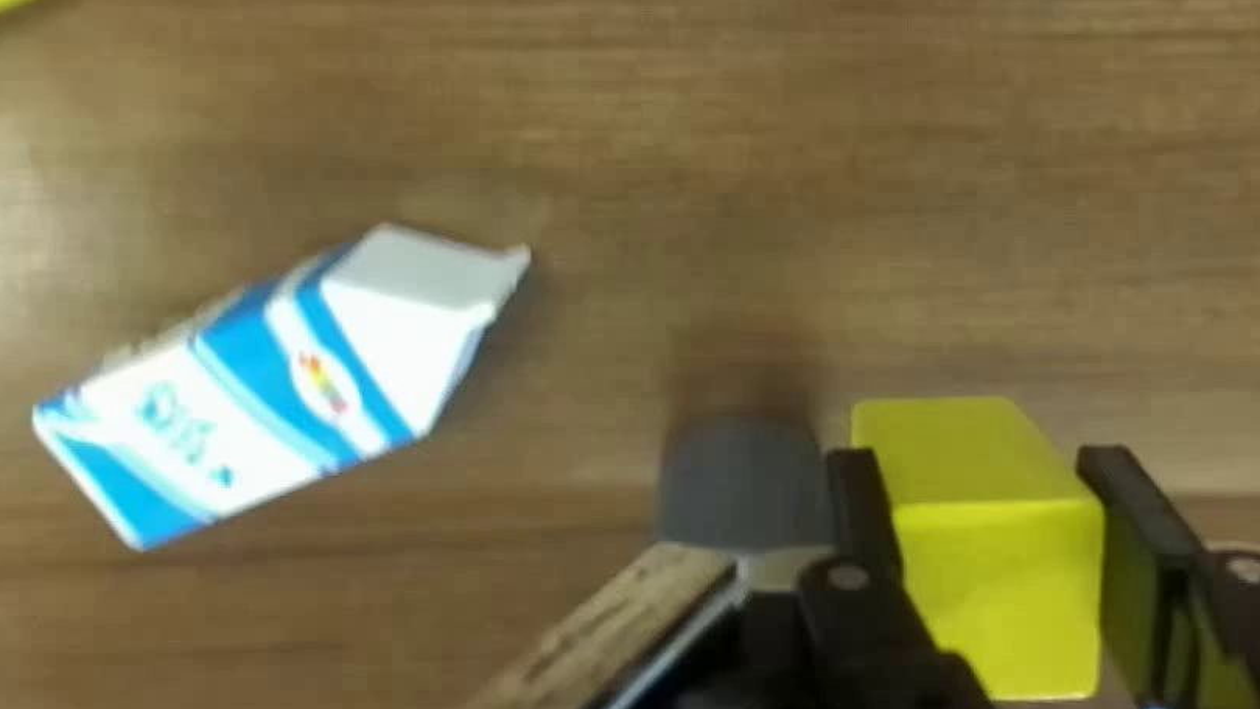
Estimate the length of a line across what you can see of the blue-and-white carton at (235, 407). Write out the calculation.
Real size ≈ 10.6 cm
Opposite edges: (75, 482), (527, 273)
Size in the image = sqrt((527 - 75)^2 + (482 - 273)^2) = 498 px
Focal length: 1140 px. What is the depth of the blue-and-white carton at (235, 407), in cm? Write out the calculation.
Depth = focal length * real size / size in the image = 1140 * 10.6 / 498 = 24.3 cm
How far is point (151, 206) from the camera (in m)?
0.27
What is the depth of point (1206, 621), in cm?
12.1
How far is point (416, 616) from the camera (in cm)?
31.4
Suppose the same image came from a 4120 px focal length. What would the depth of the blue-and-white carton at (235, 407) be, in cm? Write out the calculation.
Depth = focal length * real size / size in the image = 4120 * 10.6 / 498 = 87.7 cm
